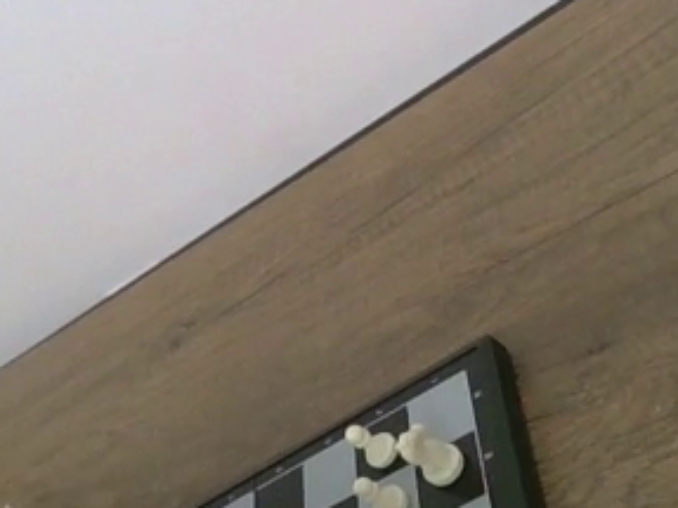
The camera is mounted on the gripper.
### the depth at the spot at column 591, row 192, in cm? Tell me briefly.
Close to 43.5 cm.

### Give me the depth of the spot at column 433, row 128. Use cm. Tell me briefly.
About 56.2 cm.

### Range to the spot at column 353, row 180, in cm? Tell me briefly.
About 59.3 cm from the camera.

